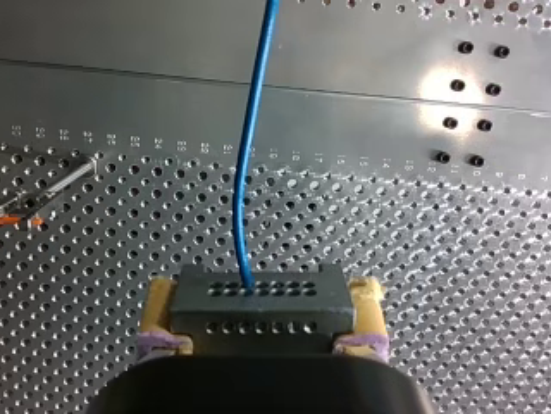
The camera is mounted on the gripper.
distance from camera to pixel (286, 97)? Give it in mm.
439 mm
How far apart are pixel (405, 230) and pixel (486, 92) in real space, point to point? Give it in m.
0.134 m
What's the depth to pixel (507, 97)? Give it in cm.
44.8 cm
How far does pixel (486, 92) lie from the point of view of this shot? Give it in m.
0.446 m
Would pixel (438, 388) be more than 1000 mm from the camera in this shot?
No
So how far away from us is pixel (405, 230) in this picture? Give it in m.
0.478 m
